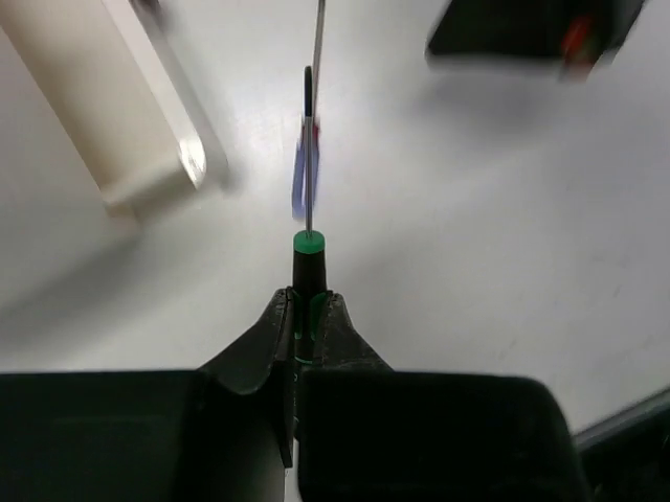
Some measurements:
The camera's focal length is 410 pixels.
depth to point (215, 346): 343 mm
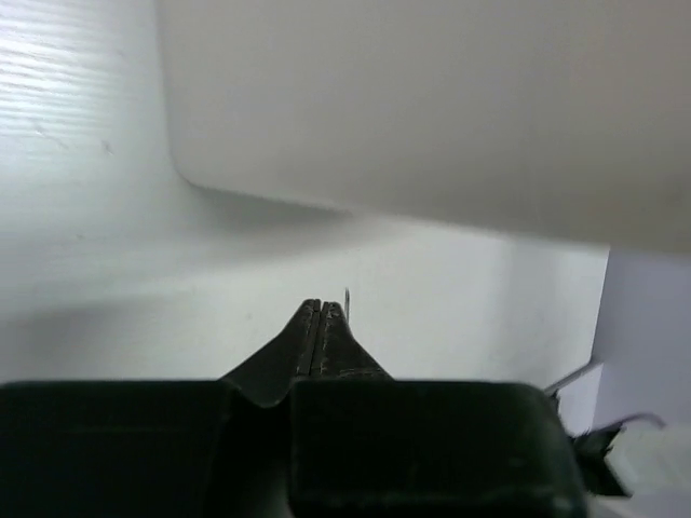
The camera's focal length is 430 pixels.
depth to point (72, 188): 232 mm
